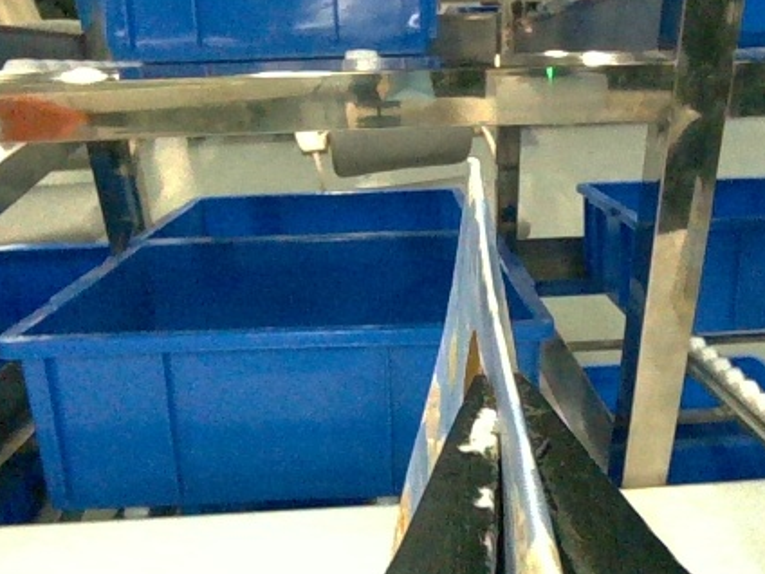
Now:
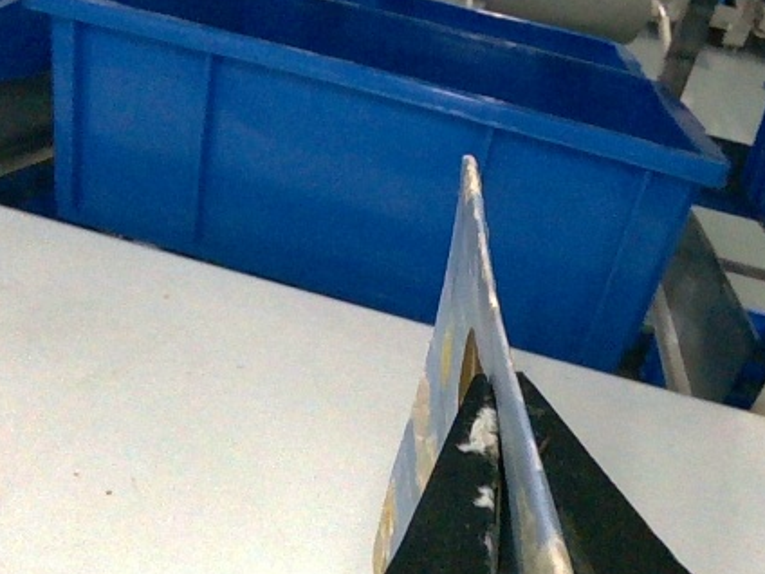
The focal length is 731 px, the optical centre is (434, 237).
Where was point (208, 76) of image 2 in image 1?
[163, 367]
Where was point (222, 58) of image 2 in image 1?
[172, 354]
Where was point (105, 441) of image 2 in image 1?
out of view
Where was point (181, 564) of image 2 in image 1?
out of view
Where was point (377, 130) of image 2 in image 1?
[303, 369]
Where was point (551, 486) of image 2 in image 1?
on the gripper
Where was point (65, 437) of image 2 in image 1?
out of view
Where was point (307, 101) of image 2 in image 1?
[244, 364]
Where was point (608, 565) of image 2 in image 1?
on the gripper
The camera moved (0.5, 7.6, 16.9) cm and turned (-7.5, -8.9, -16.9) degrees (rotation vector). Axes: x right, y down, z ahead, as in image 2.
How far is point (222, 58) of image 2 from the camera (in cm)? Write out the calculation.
In image 1: (172, 354)
Lens distortion: small
With the camera's turn undone = (172, 354) rotated by (7.5, 8.9, 16.9) degrees = (286, 195)
Parallax in y = 195 - 58 = 137 px
Pixels from centre = 195 - 237 = -42 px
Depth = (focal length × move down - pixels from centre × move ahead) / parallax = (731 × 7.6 - (-42) × 16.9) / 137 = (5555.6 - (-709.8)) / 137 = 6265.4 / 137 = 45.7 cm
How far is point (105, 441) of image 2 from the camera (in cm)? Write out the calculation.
In image 1: out of view, so can't triangulate
Depth ≈ 33.7 cm
